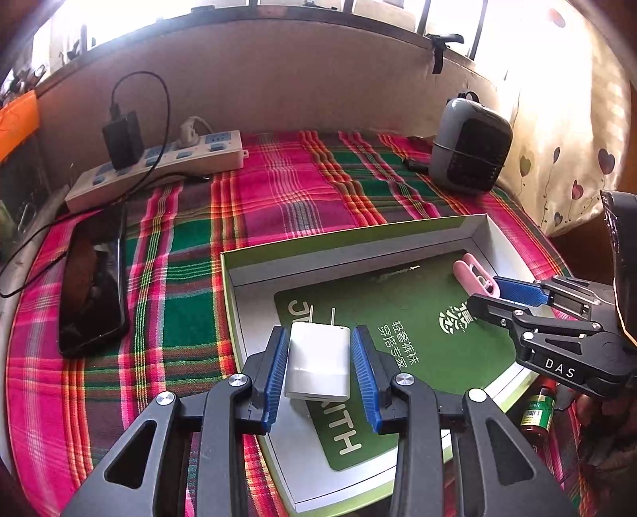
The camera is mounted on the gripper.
1. Judging from the image, how far is the white plug adapter at x=318, y=366 from the green-and-white box at x=350, y=244 (inches)?
3.4 in
2. Estimate the real-world distance between the grey heater at x=469, y=146 and the power strip at x=159, y=166. Use inches.
14.7 in
3. Does the white plug adapter at x=318, y=366 fall at a range of less than 6 in from the camera?
yes
4. How far off is the grey heater at x=469, y=146 from whoever took this picture (inches)?
9.3 in
